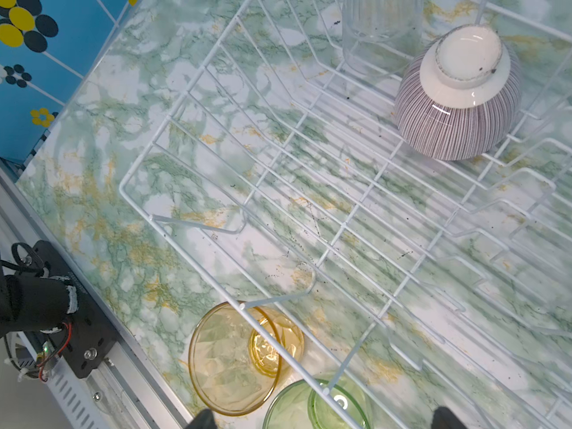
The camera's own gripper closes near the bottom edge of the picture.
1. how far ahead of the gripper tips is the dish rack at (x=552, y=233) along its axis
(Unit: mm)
189mm in the pointing direction.
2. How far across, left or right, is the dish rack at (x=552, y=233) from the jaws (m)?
From here, 0.215m right.
